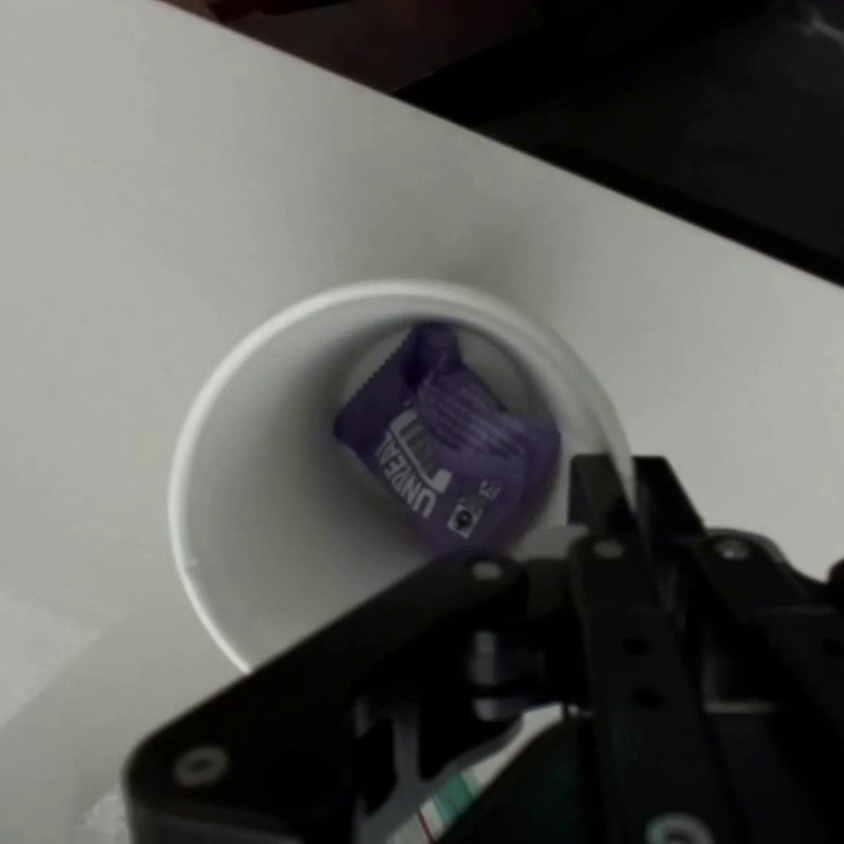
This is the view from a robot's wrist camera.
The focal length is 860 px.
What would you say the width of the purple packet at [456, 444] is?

4.0 centimeters

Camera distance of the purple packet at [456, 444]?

23.1 centimeters

